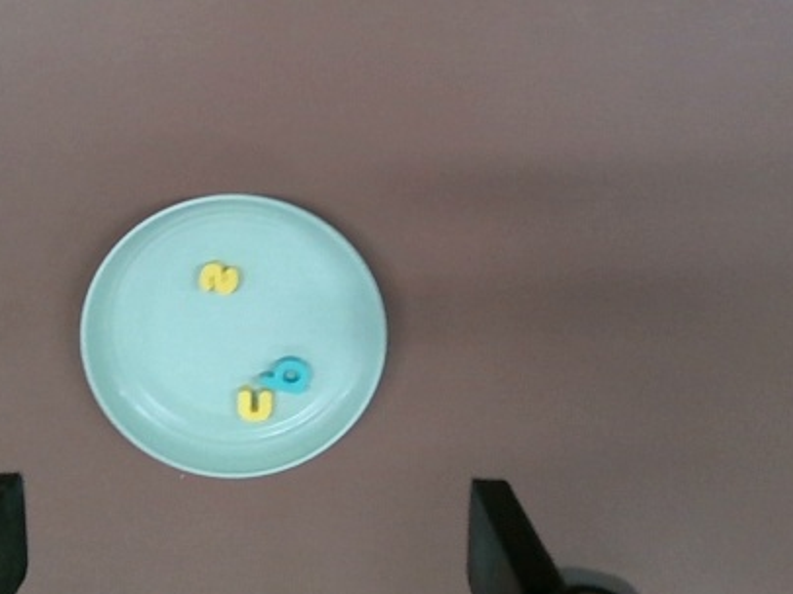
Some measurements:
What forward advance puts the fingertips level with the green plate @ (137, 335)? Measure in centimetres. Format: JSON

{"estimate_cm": 34.4}

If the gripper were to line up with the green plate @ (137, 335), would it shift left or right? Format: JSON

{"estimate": "left"}

